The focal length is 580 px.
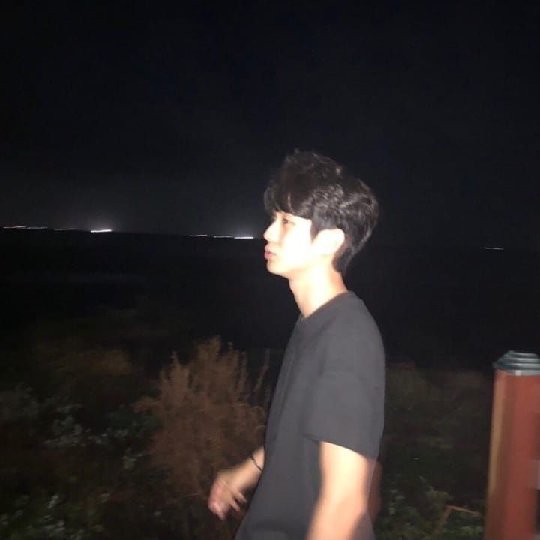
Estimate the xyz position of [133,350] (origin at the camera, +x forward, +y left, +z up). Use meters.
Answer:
(9.08, 2.15, -1.27)

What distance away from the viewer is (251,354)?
10078 mm

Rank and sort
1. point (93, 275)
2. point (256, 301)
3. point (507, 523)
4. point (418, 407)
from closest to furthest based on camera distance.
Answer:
point (507, 523) < point (418, 407) < point (256, 301) < point (93, 275)

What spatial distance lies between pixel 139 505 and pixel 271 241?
341 centimetres

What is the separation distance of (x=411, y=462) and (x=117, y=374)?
367cm

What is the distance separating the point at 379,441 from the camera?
1428 millimetres

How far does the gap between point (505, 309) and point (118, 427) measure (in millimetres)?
18757

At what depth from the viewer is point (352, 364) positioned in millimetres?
1346

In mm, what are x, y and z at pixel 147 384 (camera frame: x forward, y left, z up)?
(6777, 1441, -1344)

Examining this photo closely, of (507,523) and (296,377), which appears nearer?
(296,377)

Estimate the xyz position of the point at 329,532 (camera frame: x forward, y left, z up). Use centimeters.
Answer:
(130, -13, -59)

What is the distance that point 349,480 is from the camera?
130 cm

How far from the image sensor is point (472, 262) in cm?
7456

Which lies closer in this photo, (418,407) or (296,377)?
(296,377)

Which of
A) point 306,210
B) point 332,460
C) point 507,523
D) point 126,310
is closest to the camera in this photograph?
point 332,460

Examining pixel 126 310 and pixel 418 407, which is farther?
pixel 126 310

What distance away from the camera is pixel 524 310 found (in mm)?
21203

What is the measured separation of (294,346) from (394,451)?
13.8 ft

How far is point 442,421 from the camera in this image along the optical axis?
237 inches

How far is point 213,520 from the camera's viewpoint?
4.01 metres

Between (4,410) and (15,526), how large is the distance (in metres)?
2.03

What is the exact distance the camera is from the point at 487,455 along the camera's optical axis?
18.1 feet

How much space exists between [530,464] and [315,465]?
1.04 metres
